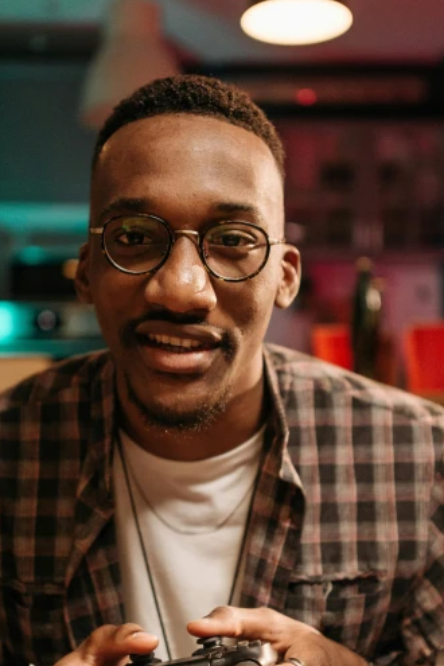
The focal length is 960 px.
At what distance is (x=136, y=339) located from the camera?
986 mm

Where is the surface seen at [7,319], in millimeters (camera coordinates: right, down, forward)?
(-1104, -69, 4932)

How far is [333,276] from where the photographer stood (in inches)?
216

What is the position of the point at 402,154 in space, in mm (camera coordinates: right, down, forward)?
(953, -940, 5169)

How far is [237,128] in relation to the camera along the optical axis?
1.04m

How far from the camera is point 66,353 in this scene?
4971 mm

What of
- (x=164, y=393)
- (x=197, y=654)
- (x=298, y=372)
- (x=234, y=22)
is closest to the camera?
(x=197, y=654)

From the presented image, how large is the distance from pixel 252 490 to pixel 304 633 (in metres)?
0.25

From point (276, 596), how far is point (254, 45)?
14.4ft

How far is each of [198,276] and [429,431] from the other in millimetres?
335

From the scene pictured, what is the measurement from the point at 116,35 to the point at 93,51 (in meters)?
1.38

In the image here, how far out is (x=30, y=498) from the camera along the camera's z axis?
1.09m

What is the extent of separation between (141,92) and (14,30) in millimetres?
4216

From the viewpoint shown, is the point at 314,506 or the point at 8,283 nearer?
the point at 314,506

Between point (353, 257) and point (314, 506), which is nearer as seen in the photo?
point (314, 506)

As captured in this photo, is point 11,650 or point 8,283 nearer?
point 11,650

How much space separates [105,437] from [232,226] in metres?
0.29

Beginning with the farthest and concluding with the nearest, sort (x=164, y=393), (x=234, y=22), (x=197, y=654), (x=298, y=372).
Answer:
(x=234, y=22), (x=298, y=372), (x=164, y=393), (x=197, y=654)

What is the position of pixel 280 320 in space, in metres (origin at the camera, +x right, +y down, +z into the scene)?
(0.33, -0.07, 5.49)

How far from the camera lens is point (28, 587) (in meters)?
1.05

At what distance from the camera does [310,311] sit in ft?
18.1

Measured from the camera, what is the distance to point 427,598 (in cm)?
105

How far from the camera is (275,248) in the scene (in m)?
1.03
